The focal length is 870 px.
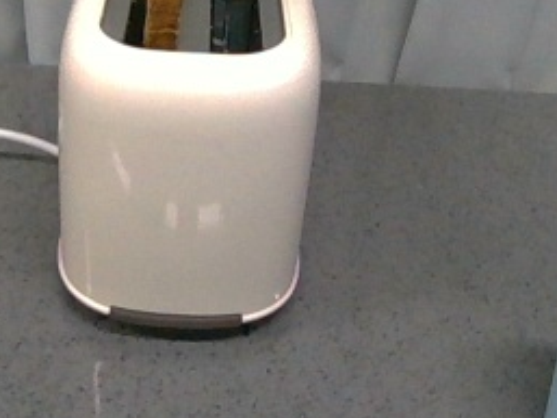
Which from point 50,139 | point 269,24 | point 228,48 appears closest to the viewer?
point 269,24

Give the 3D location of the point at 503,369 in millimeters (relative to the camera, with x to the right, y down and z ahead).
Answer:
(120, 86, 485)

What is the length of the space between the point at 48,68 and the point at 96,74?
13.06 inches

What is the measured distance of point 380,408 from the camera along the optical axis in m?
0.454

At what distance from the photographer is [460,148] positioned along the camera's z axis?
663 millimetres

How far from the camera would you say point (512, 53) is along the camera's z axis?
71.7 centimetres

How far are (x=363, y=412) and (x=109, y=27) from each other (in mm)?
230

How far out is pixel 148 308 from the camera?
1.483 ft

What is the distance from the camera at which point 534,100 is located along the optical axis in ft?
2.411

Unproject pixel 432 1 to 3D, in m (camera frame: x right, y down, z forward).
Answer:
(0.119, -0.162, 0.676)

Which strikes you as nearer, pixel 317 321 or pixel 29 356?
pixel 29 356

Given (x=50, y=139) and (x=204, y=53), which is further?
(x=50, y=139)

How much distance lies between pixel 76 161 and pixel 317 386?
0.170 m

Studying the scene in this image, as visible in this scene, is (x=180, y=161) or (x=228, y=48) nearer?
(x=180, y=161)

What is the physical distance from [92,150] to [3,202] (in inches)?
6.82

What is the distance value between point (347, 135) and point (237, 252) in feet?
0.805

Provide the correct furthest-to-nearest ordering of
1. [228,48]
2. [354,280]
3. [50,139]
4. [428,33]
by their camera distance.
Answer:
[428,33] → [50,139] → [354,280] → [228,48]

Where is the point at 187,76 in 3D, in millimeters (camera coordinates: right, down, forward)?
(-41, -59, 383)

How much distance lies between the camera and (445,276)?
1.780 ft

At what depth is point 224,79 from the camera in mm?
385

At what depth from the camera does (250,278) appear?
0.453 m

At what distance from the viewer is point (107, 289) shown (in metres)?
0.448

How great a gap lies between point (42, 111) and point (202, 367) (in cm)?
27.6
